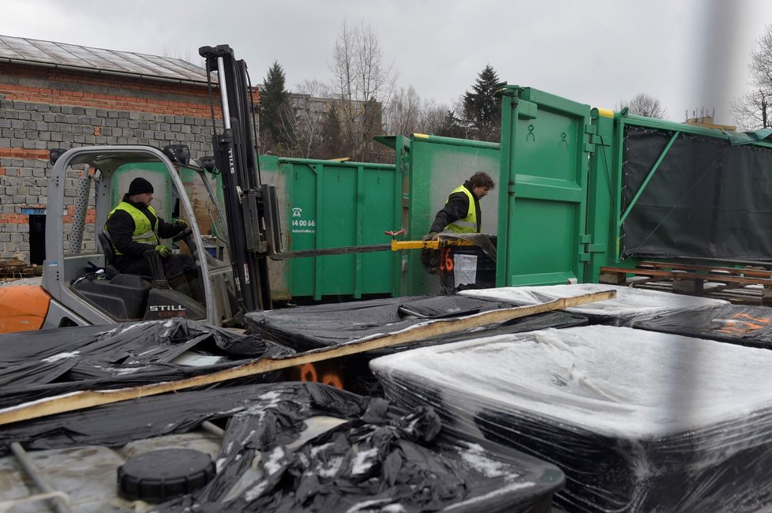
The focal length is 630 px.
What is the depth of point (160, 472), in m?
1.376
